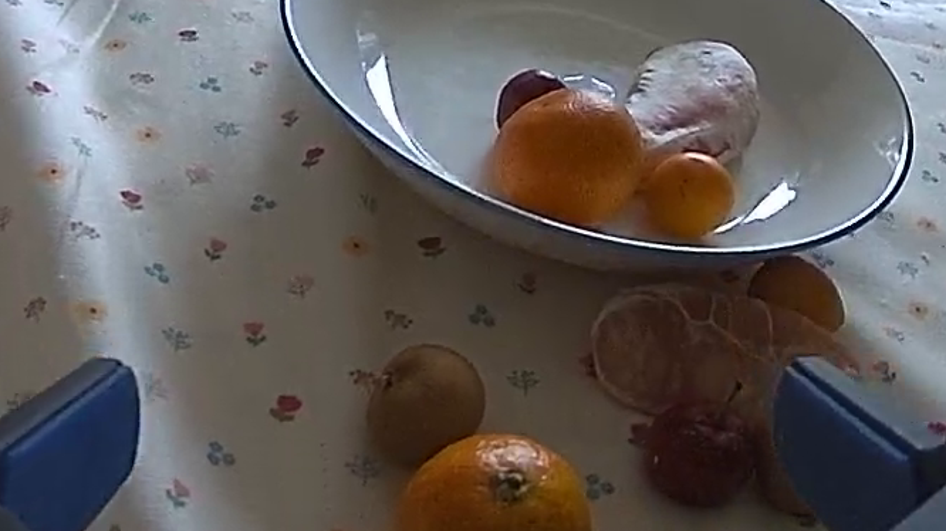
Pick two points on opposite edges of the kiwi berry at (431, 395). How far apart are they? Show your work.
True size ≈ 2.8 cm
Endpoints: (368, 434), (476, 368)
Size in pixels = √((476 - 368)² + (434 - 368)²) = 127 px
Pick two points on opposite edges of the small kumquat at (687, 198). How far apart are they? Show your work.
True size ≈ 2.9 cm
Endpoints: (639, 198), (735, 198)
Size in pixels = 735 - 639 = 96 px
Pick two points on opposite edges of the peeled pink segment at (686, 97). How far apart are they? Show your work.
True size ≈ 4.4 cm
Endpoints: (629, 87), (758, 110)
Size in pixels = √((758 - 629)² + (110 - 87)²) = 131 px
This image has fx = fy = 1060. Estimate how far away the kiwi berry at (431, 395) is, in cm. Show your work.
Distance from the camera = focal length × true size / size in pixels = 1060 × 2.8 / 127 = 23.4 cm
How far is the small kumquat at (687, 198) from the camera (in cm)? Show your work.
Distance from the camera = focal length × true size / size in pixels = 1060 × 2.9 / 96 = 32.0 cm
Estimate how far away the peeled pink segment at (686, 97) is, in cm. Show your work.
Distance from the camera = focal length × true size / size in pixels = 1060 × 4.4 / 131 = 35.6 cm
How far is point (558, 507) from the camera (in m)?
0.20
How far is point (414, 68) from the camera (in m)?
0.35
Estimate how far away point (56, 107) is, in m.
0.29
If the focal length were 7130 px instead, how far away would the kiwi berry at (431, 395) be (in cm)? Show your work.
Distance from the camera = focal length × true size / size in pixels = 7130 × 2.8 / 127 = 157.2 cm
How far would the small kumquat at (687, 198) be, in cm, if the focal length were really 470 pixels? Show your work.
Distance from the camera = focal length × true size / size in pixels = 470 × 2.9 / 96 = 14.2 cm
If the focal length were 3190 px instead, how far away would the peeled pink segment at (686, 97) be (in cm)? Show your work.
Distance from the camera = focal length × true size / size in pixels = 3190 × 4.4 / 131 = 107.1 cm
